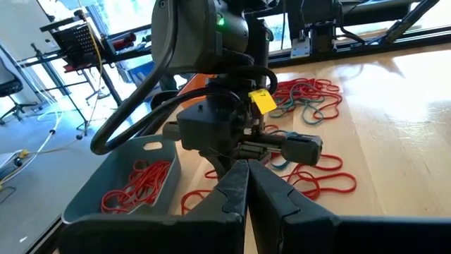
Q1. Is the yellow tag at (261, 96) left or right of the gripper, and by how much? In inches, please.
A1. Right: 0.8 in

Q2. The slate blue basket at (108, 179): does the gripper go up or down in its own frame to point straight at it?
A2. Down

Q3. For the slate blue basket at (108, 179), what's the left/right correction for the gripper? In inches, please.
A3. Left: 7.3 in

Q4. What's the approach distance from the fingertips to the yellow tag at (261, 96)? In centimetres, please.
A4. 11.8 cm

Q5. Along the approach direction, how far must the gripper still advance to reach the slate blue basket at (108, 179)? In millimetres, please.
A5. 193 mm

